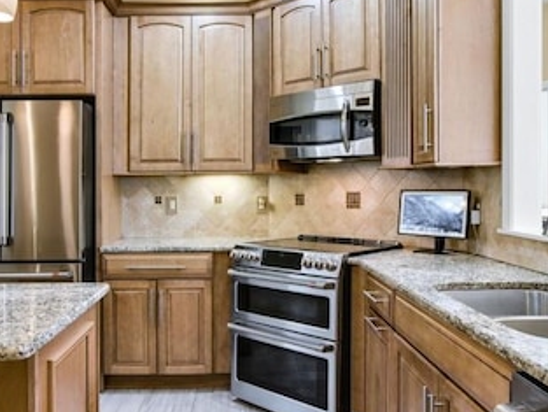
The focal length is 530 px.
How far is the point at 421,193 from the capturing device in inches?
117

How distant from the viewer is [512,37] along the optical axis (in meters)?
2.47

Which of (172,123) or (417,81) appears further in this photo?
(172,123)

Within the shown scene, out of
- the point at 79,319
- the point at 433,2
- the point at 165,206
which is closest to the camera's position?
the point at 79,319

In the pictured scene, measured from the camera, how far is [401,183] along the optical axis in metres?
3.33

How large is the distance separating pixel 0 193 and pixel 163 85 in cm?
123

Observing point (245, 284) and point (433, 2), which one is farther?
point (245, 284)

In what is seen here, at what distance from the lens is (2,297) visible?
1.63m

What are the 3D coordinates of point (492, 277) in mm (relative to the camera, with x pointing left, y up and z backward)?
(-825, -274, -2064)

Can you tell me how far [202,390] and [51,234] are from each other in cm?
136

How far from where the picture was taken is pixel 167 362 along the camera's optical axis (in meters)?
3.27

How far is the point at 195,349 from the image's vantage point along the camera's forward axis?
129 inches

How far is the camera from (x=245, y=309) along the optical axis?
3.10m

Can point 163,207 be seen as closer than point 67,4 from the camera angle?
No

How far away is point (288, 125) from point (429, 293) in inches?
70.1

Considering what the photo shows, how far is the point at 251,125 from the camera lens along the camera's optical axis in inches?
138

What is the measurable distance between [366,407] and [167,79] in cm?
234

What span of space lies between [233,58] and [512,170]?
73.9 inches

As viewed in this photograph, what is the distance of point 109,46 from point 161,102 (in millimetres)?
490

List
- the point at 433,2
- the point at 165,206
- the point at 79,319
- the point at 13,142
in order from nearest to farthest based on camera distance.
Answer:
the point at 79,319, the point at 433,2, the point at 13,142, the point at 165,206

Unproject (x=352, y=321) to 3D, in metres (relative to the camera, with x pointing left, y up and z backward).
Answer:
(-0.39, -0.59, -2.72)

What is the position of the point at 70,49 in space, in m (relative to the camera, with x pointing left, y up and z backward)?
(1.28, 0.97, -3.26)

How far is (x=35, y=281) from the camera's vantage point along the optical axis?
3.08m
